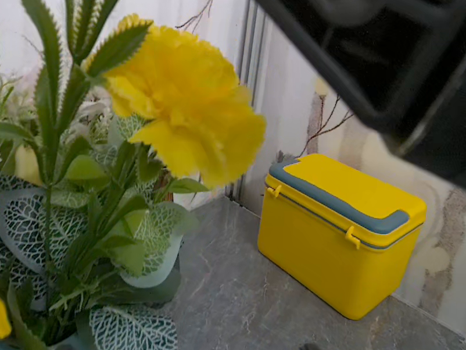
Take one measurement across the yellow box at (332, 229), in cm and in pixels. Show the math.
True size ≈ 19.7 cm
Edges: (307, 287), (359, 171)
Apparent size = √((359 − 307)² + (287 − 171)²) = 127 px
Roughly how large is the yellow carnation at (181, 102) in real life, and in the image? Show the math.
True size ≈ 5.6 cm
Edges: (133, 56), (248, 168)
Apparent size = √((248 − 133)² + (168 − 56)²) = 161 px
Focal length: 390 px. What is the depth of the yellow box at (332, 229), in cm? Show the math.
Distance from the camera = focal length × true size ÷ apparent size = 390 × 19.7 ÷ 127 = 60.5 cm
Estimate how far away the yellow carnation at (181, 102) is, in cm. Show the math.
Distance from the camera = focal length × true size ÷ apparent size = 390 × 5.6 ÷ 161 = 13.6 cm
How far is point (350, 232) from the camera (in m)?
0.54
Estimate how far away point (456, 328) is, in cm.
63.5
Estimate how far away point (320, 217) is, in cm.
57.7
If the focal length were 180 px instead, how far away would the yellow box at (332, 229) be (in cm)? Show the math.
Distance from the camera = focal length × true size ÷ apparent size = 180 × 19.7 ÷ 127 = 27.9 cm
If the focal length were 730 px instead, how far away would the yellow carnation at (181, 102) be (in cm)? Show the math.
Distance from the camera = focal length × true size ÷ apparent size = 730 × 5.6 ÷ 161 = 25.4 cm
